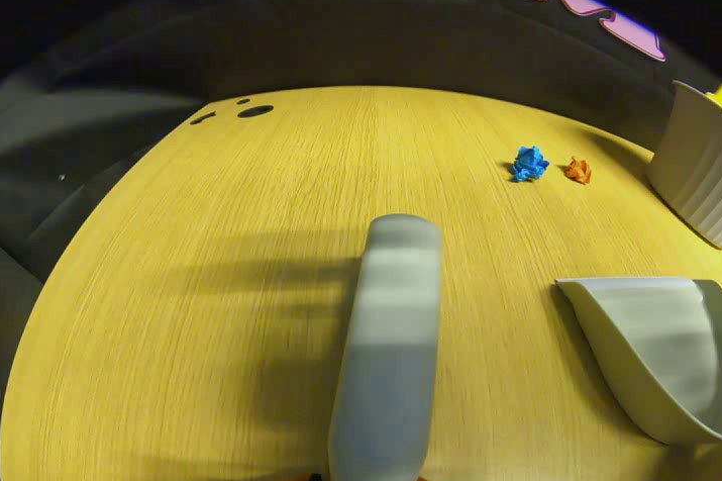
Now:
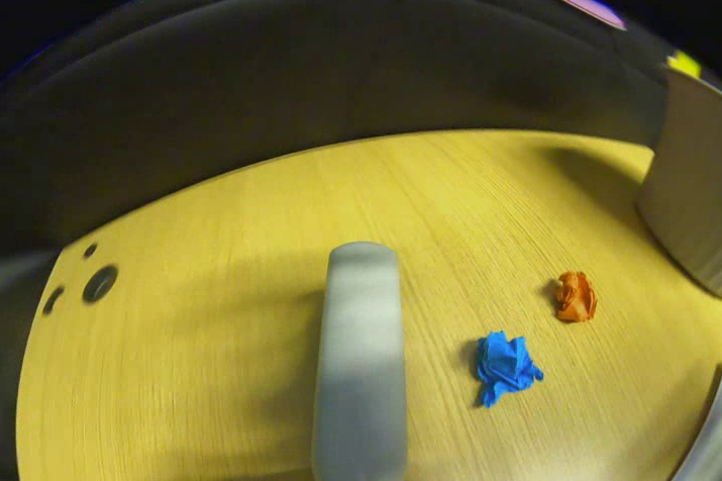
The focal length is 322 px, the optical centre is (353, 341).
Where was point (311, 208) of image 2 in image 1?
[420, 106]
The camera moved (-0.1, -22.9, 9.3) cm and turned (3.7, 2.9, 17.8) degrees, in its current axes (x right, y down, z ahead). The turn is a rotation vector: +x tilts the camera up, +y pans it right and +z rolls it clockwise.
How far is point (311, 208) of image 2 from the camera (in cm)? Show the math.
Match in image 1: (420, 106)
Lens distortion: too large to triangulate
Depth ≈ 27.1 cm
